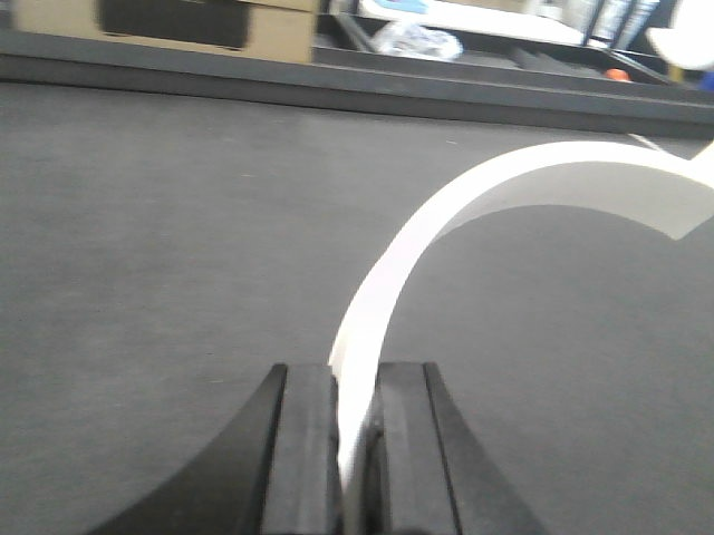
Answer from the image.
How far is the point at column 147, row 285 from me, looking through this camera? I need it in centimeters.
The point at column 147, row 285 sits about 55.0 cm away.
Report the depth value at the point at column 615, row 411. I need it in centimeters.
It's about 49.8 cm away.
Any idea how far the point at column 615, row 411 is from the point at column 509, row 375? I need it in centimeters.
I get 9.5 cm.
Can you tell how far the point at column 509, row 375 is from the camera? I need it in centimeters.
51.7 cm.
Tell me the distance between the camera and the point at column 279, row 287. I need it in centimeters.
Looks like 57.7 cm.
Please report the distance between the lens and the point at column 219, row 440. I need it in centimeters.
9.0 cm.
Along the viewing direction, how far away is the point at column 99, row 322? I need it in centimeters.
The depth is 49.8 cm.
